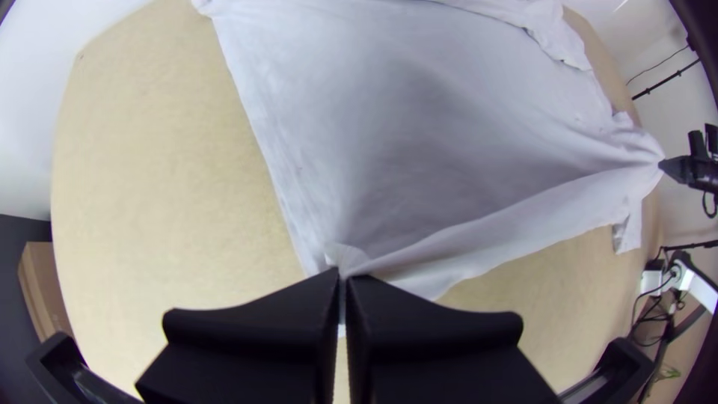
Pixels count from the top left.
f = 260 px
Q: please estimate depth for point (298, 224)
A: About 7.2 in
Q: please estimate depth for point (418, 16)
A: About 8.8 in
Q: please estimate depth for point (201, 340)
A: About 1.5 in
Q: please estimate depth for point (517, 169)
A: About 8.1 in
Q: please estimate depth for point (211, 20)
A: About 7.9 in
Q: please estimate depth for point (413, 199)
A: About 7.4 in
